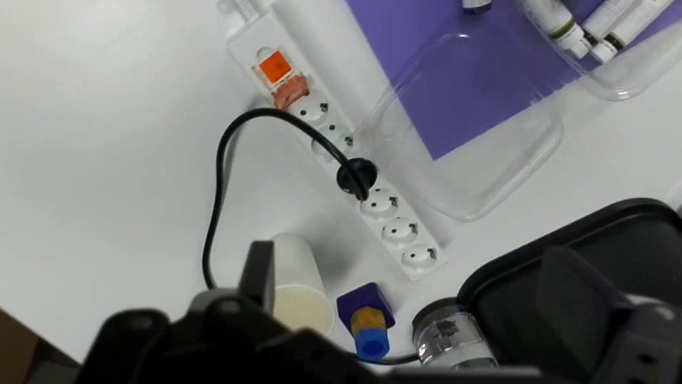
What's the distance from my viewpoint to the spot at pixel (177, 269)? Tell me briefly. Roughly 22.1 inches from the viewpoint.
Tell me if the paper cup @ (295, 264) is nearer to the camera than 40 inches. yes
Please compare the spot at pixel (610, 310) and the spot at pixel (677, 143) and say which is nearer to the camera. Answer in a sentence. The spot at pixel (610, 310) is nearer the lens.
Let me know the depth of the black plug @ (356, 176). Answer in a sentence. I'd say 18.2 inches.
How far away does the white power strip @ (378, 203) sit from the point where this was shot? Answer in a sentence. It's 20.4 inches away.
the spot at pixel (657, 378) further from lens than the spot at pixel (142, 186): no
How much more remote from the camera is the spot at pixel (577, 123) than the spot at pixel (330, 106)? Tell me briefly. Looks like 3.7 inches.
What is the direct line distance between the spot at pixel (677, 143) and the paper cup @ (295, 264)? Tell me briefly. Estimated: 17.4 inches.
